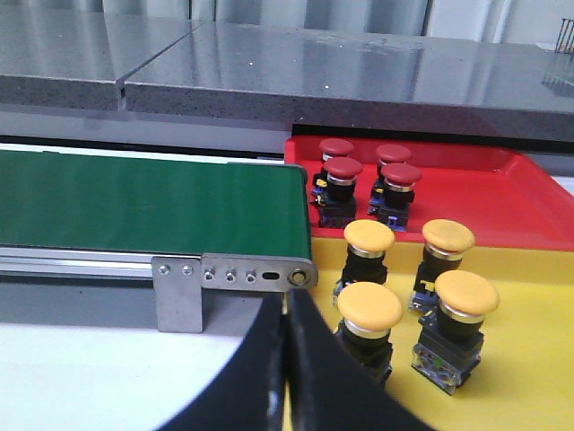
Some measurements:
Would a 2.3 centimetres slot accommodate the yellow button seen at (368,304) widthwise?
Nope
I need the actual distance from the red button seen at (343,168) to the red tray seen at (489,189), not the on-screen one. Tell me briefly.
25.5 centimetres or so.
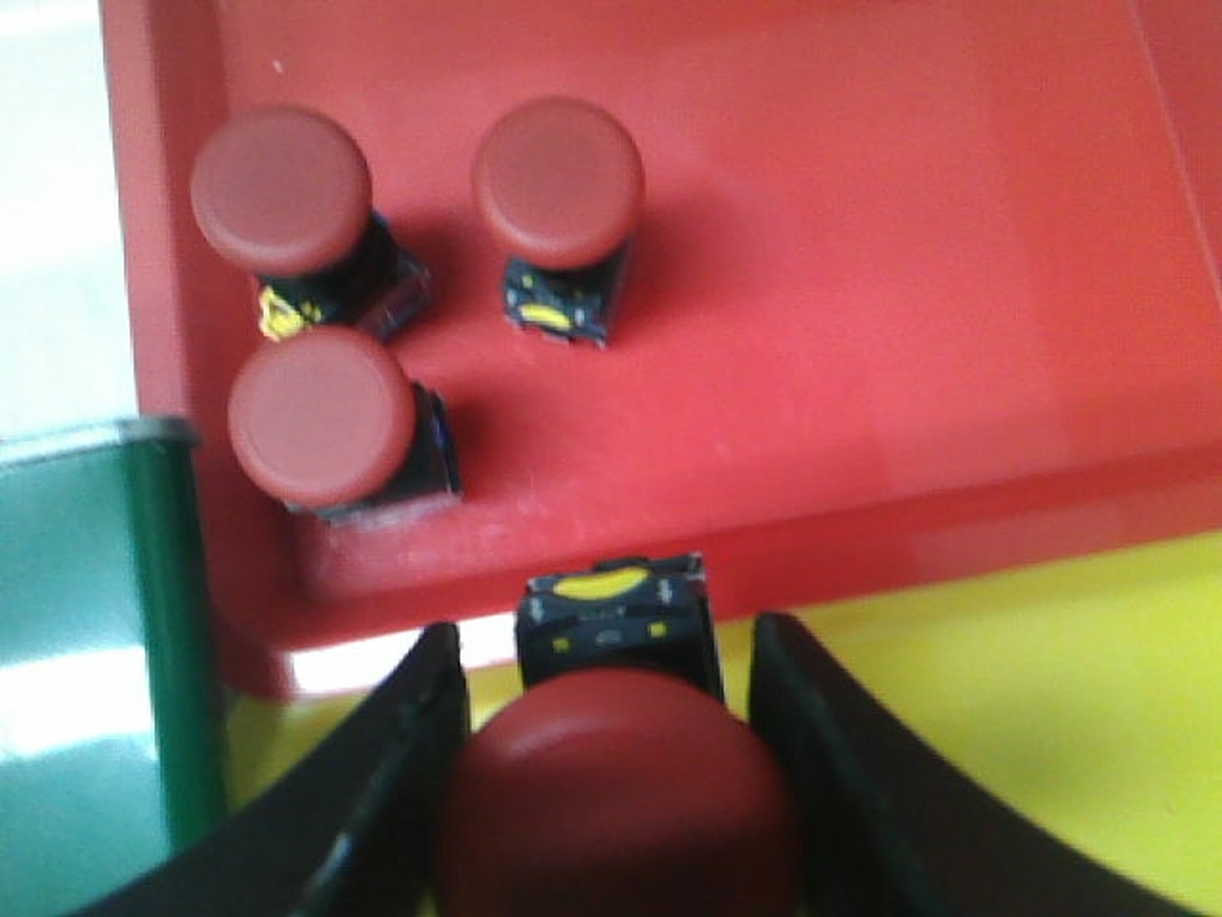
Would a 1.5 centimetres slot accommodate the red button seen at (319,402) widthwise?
Nope
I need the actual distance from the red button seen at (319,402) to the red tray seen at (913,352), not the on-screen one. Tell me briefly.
17.4 centimetres or so.
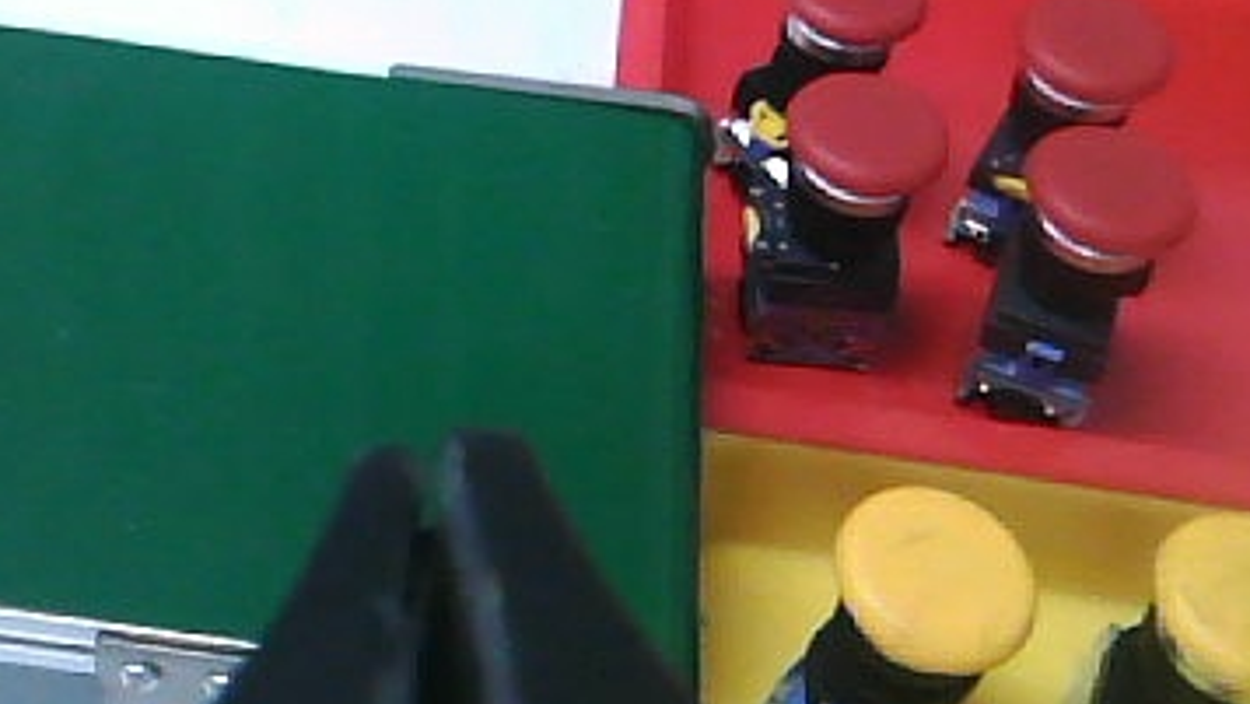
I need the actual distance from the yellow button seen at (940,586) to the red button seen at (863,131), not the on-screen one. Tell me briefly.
11.4 centimetres or so.
